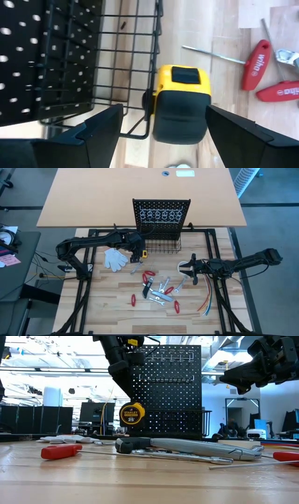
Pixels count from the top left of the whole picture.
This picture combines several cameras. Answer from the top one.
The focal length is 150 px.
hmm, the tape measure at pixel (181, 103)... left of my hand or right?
right
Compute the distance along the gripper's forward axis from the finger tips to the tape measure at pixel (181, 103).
0.7 inches
